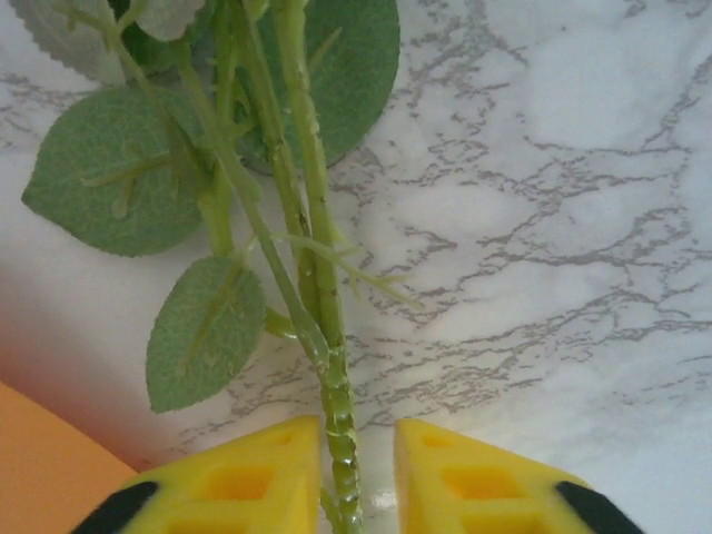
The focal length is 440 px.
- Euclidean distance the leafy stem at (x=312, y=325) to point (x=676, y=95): 8.2 centimeters.
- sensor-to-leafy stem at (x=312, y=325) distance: 8.0 centimeters.
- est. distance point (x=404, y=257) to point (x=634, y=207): 4.8 centimeters.
